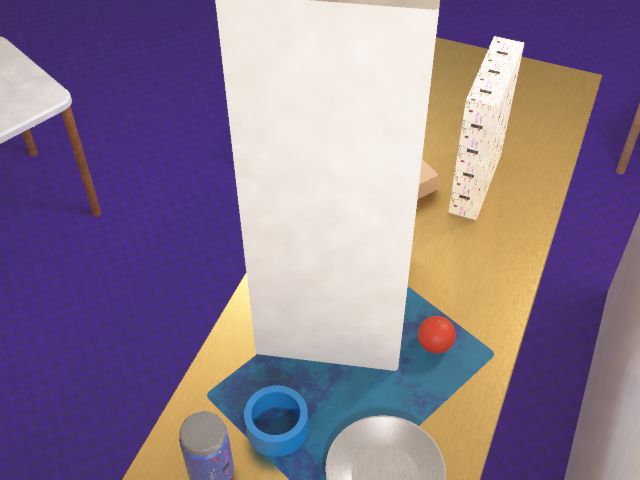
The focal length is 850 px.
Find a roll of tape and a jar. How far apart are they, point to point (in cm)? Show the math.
Roll of tape: at (273, 401), depth ≈ 135.5 cm
Jar: at (206, 447), depth ≈ 118.6 cm
Offset in the image plane ≈ 9.0 cm
Depth offset = 135.5 - 118.6 = 16.9 cm
Distance = √(offset in the image plane² + depth offset²) = √(9.0² + 16.9²) = 19.1 cm
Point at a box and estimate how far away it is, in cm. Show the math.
Pixel: (484, 126)
Edges: (465, 216), (502, 38)
Size in the image = √((502 - 465)² + (216 - 38)²) = 182 px
Real size ≈ 33.9 cm
Distance = focal length · real size / size in the image = 850 · 33.9 / 182 = 158.3 cm
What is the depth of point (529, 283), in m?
1.535
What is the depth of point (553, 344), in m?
2.316
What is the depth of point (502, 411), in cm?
218.1
